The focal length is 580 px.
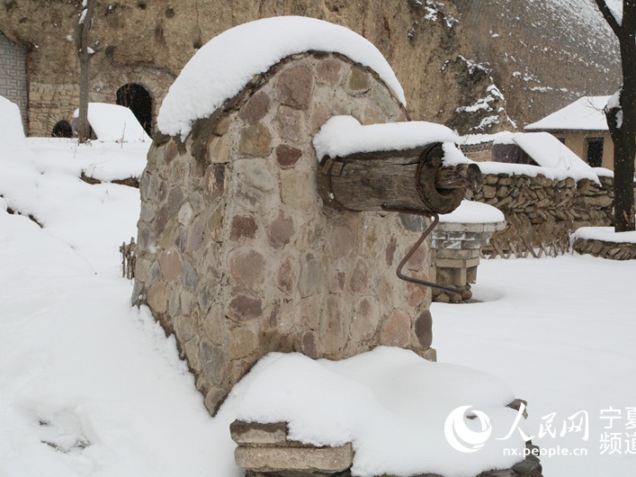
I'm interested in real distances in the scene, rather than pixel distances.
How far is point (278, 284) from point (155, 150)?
4.03 ft

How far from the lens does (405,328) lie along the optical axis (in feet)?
10.8

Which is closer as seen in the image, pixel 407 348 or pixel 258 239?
pixel 258 239

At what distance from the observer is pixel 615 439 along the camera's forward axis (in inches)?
122

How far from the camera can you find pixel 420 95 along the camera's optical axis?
23432 millimetres

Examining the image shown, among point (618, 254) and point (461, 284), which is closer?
point (461, 284)

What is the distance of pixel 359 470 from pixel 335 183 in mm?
1260

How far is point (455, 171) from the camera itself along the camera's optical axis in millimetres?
2238

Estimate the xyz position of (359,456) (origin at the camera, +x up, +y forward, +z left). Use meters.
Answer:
(-0.84, 2.24, -0.16)

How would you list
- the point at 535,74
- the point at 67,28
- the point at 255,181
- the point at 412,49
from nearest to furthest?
the point at 255,181, the point at 67,28, the point at 412,49, the point at 535,74

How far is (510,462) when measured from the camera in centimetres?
235

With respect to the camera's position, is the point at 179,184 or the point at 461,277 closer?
the point at 179,184

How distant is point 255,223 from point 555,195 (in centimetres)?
906

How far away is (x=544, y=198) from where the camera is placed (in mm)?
10250

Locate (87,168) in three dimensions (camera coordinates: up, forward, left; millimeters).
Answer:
(1045, 8634, 3454)

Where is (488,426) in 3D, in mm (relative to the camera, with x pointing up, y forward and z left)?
(-782, 2424, -709)

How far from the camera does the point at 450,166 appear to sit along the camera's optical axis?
2.26 meters

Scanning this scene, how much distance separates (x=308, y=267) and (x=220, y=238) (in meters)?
0.48

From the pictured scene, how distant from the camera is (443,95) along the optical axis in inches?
942

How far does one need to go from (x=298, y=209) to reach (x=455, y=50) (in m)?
22.8

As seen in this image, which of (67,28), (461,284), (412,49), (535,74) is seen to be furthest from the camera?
(535,74)

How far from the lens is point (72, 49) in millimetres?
16361

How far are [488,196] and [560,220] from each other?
7.06 feet
